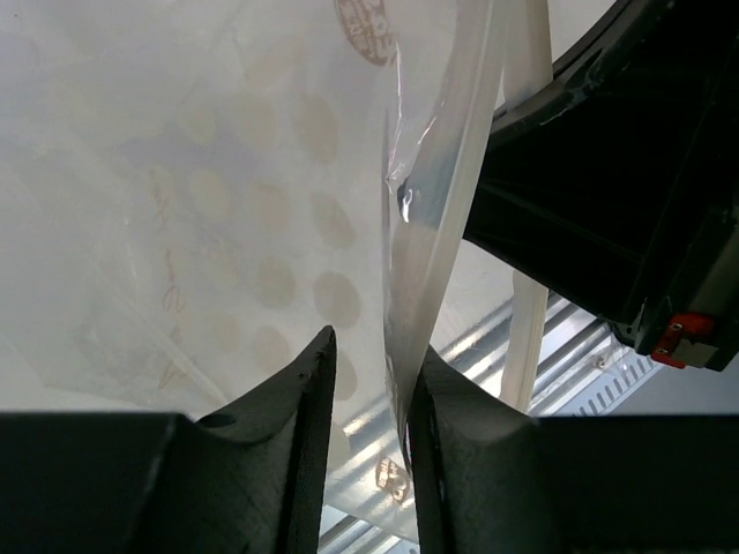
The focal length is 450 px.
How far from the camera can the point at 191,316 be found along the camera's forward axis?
1.050 feet

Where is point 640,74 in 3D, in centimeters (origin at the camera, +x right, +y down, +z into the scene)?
(5.1, -3.8, 8.5)

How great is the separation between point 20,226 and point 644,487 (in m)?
0.357

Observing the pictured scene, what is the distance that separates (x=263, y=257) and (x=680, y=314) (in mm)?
278

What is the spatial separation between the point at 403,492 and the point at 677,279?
336 millimetres

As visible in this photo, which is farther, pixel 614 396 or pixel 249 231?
pixel 614 396

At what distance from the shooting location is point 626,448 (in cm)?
3.2

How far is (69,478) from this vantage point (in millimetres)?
31

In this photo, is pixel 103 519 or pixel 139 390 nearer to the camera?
pixel 103 519

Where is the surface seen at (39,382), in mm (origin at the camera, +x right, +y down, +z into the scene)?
(-220, 73, 294)

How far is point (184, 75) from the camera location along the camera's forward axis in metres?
0.310

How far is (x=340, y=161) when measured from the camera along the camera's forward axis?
1.123ft

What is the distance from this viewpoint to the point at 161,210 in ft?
1.019

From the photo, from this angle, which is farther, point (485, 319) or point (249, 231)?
point (485, 319)

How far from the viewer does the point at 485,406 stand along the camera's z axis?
3.24 inches

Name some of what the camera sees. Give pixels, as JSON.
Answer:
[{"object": "zipper strip", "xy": [445, 231]}]

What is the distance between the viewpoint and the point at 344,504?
1.180 ft

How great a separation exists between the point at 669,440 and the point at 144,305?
331 mm
